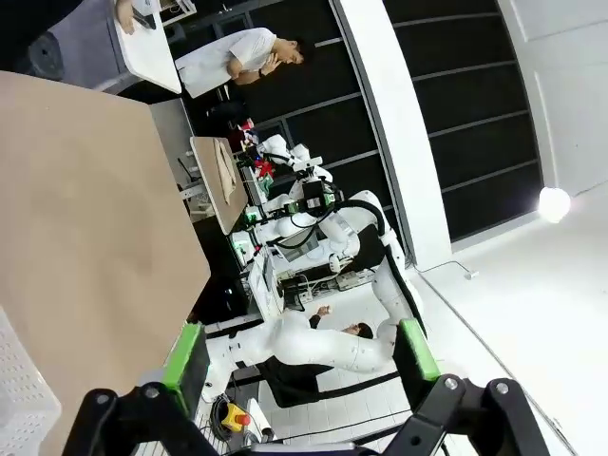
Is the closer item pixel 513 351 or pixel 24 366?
pixel 24 366

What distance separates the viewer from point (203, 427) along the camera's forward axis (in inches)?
35.60

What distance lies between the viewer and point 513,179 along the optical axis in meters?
4.928

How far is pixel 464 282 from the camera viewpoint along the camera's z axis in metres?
4.219

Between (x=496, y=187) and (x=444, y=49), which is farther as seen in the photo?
(x=496, y=187)

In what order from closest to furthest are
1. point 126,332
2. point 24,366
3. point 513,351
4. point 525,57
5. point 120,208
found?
point 24,366 < point 126,332 < point 120,208 < point 513,351 < point 525,57

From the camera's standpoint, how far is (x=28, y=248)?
0.356 m

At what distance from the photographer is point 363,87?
15.617ft

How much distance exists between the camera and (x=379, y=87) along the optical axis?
449.7 centimetres

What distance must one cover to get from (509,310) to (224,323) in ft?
10.159

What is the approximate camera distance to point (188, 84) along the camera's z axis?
216.2cm

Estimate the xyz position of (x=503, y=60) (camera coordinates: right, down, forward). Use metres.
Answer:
(3.283, -2.838, 4.418)

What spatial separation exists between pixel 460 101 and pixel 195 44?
13.603 feet

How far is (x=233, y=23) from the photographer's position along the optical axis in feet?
14.743

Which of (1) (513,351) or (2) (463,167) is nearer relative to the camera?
(1) (513,351)

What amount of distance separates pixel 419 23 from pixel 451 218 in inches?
120.83

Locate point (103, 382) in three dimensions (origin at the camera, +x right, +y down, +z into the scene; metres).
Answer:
(-0.299, 0.222, 0.421)

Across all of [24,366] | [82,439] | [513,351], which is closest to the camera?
[82,439]

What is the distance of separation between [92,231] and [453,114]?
204.80 inches

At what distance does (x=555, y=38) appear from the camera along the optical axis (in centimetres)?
345.9

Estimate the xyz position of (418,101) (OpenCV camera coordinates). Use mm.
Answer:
(1688, -1941, 4566)

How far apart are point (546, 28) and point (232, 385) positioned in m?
6.216

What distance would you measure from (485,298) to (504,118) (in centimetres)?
301.3
